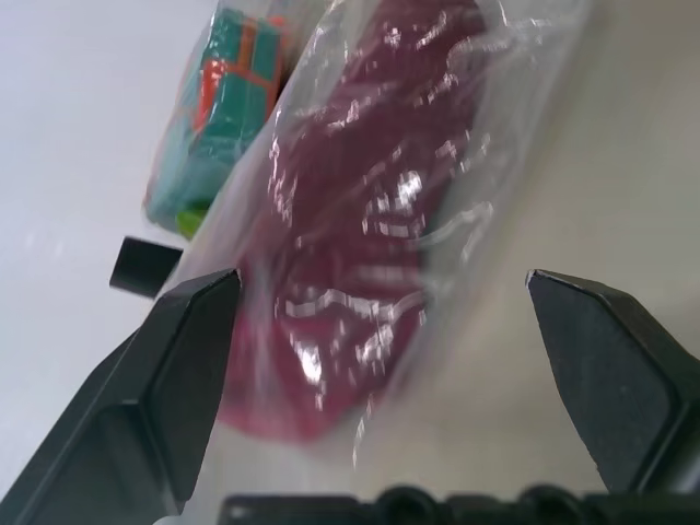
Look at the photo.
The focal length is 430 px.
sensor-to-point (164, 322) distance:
7.1 cm.
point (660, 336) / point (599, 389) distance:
1.4 cm.
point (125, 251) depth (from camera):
49.6 cm.
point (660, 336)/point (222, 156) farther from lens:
Point (222, 156).
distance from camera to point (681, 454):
6.1 cm.
